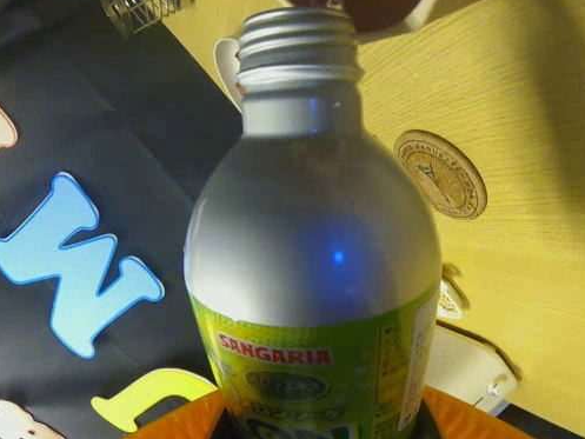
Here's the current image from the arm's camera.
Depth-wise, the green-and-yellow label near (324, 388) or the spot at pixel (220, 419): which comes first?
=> green-and-yellow label near (324, 388)
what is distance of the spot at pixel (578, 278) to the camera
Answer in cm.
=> 23.3
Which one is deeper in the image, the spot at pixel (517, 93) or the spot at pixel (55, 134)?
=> spot at pixel (55, 134)
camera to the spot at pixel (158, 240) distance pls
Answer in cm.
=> 69.1
